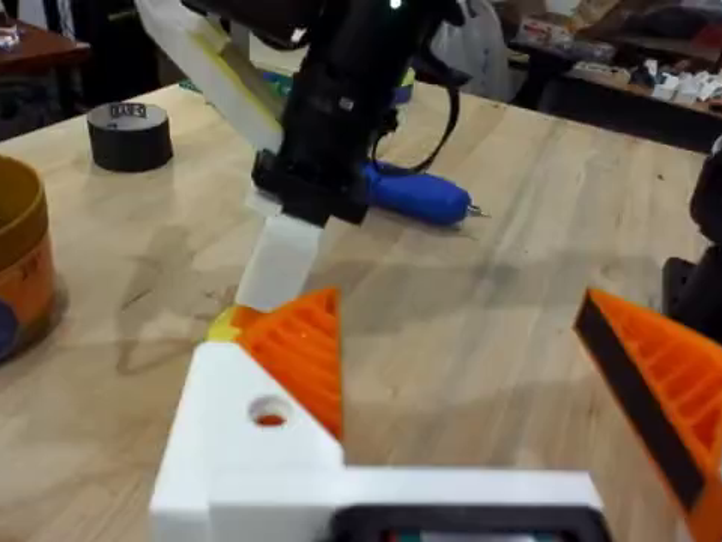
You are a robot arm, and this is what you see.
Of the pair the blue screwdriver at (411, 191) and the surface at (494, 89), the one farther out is the surface at (494, 89).
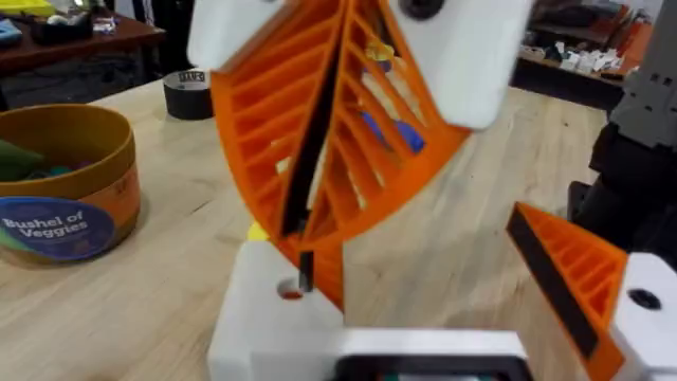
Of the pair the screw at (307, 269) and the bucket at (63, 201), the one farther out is the bucket.
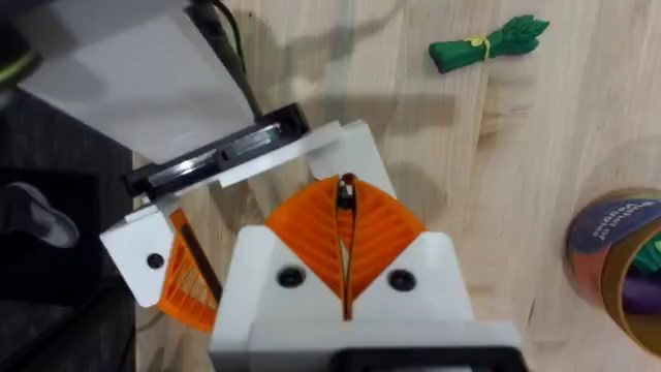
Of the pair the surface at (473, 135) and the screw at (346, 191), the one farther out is the surface at (473, 135).
